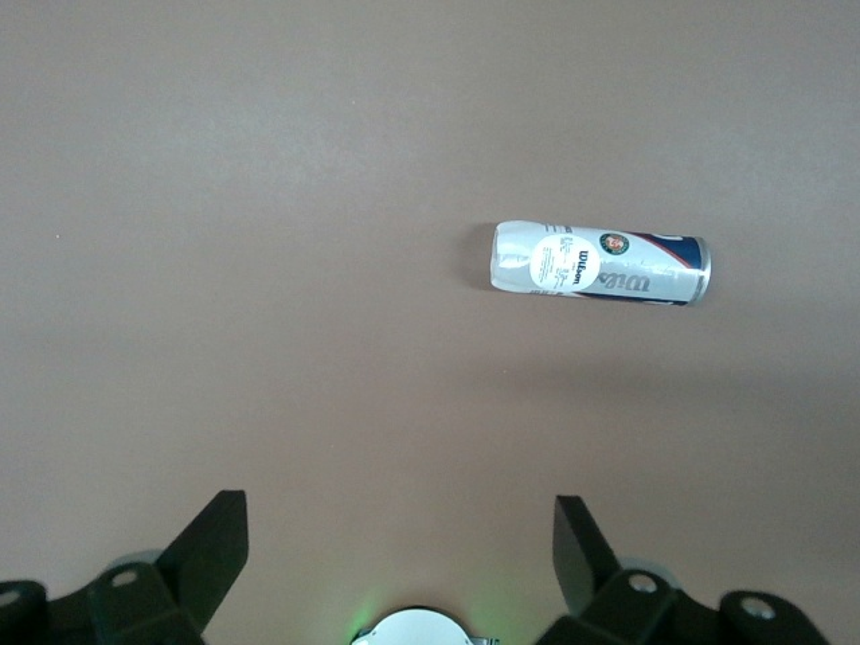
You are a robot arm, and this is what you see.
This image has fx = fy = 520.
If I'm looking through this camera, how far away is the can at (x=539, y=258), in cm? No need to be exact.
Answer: Depth: 52cm.
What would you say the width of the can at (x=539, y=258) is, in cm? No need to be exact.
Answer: Roughly 7cm.
